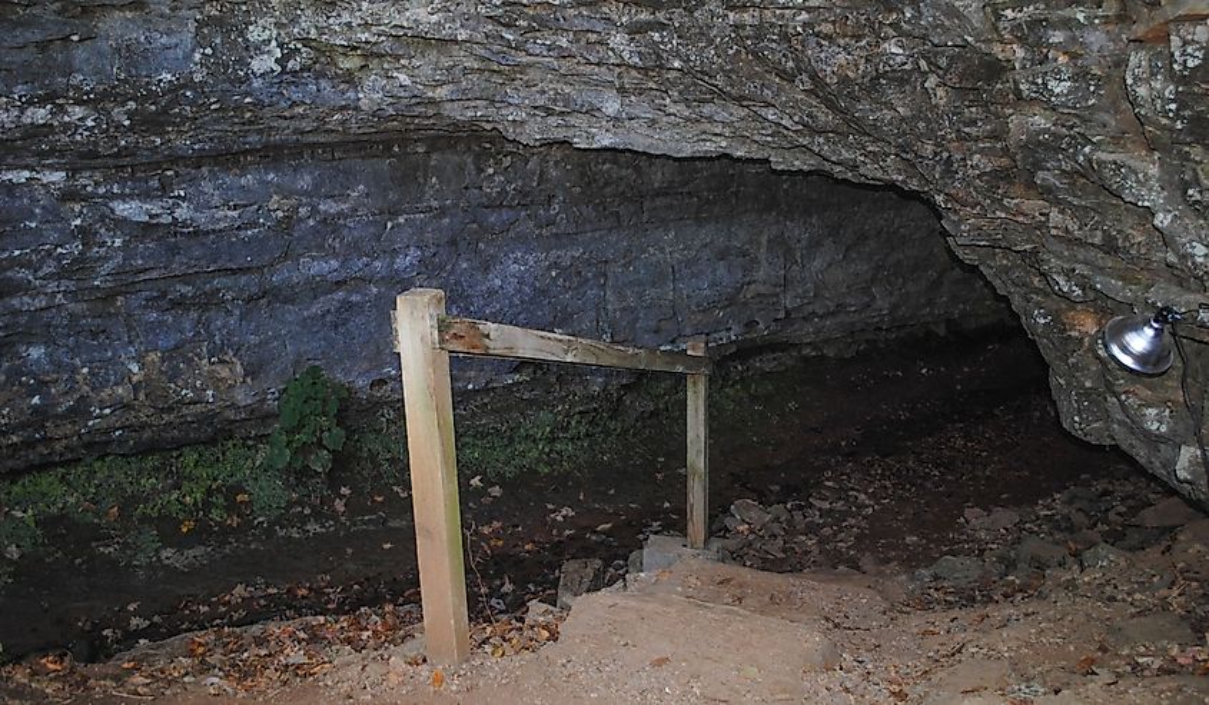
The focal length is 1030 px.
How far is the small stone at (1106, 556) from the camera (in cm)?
585.5
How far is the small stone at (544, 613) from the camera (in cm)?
543.8
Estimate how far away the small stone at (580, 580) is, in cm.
650.4
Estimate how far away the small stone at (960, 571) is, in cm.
647.7
